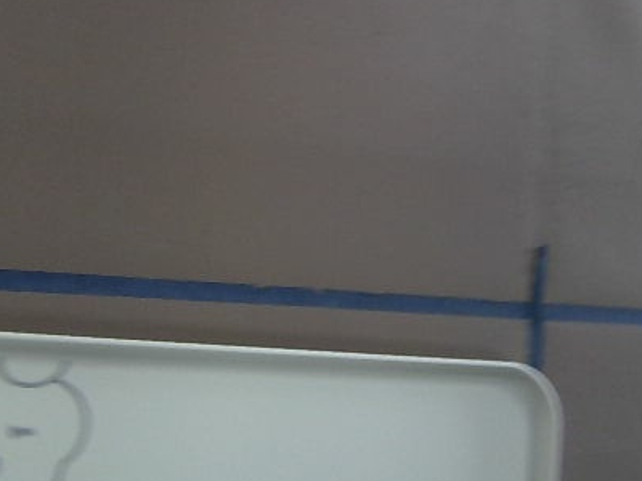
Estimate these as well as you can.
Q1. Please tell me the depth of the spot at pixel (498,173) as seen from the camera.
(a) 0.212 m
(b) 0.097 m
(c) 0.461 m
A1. c

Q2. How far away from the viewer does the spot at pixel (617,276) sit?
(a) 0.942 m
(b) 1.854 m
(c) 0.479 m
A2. c

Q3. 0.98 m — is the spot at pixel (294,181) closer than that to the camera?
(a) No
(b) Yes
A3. b

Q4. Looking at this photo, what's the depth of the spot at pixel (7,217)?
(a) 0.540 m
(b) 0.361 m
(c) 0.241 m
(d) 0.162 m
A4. b

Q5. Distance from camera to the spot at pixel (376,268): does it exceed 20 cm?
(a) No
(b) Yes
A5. b

